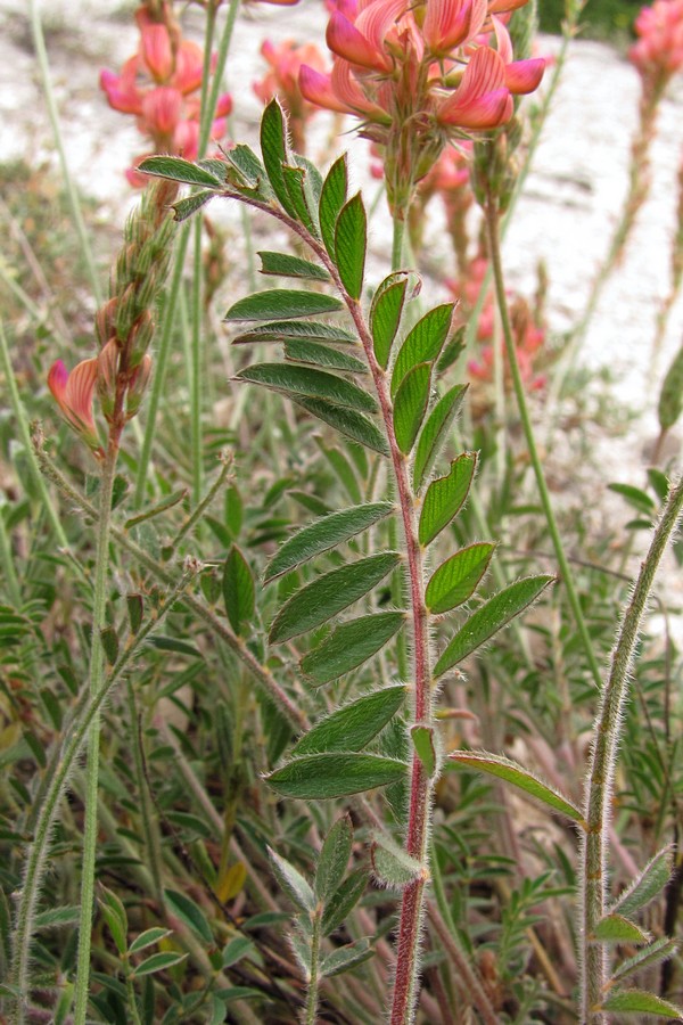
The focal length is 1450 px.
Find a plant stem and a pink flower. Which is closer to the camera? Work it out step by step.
Plant stem: pixel (529, 435), depth ~ 24.7 cm
Pink flower: pixel (76, 396), depth ~ 18.7 cm
Comparison: 18.7 < 24.7
Answer: pink flower
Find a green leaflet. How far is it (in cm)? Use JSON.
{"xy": [309, 384], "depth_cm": 17.7}
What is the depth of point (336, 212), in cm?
17.1
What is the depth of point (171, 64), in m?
0.304
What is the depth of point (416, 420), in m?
0.167
